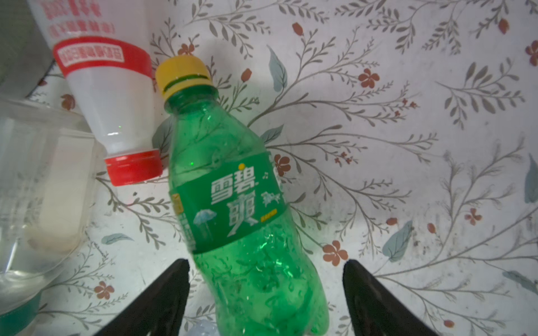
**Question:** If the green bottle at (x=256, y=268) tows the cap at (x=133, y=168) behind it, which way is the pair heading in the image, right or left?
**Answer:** Right.

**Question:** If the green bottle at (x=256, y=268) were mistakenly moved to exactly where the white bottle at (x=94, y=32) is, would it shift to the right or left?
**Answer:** Left.

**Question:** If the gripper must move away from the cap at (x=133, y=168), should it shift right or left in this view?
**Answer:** Right.

